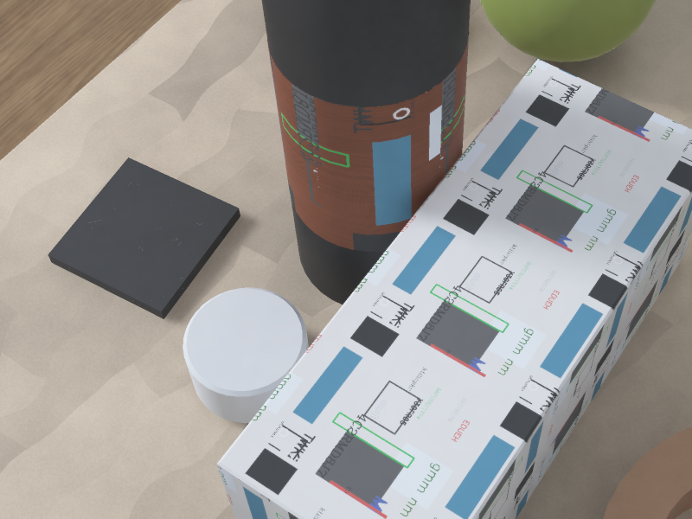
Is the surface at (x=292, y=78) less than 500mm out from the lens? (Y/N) Y
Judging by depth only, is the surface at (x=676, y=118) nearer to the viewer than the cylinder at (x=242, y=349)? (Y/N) N
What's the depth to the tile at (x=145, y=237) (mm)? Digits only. 451
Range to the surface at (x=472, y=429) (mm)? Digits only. 332
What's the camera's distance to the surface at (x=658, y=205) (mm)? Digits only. 370
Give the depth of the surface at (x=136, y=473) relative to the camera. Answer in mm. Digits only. 405
